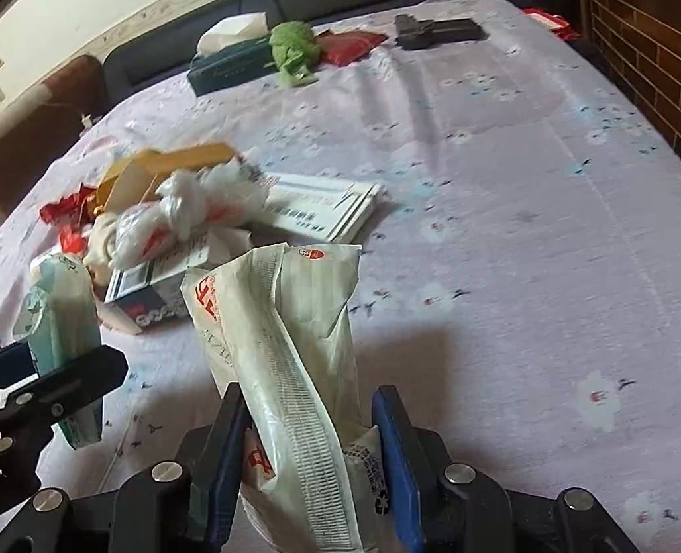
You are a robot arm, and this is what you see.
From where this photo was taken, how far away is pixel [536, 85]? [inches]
About 12.7 inches
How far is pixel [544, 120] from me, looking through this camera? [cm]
About 27.8 centimeters
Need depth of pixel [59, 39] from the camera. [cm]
About 163.5 centimeters
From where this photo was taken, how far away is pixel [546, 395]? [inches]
About 5.8 inches
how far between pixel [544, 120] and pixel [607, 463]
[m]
About 0.257 meters
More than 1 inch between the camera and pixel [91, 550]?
Yes
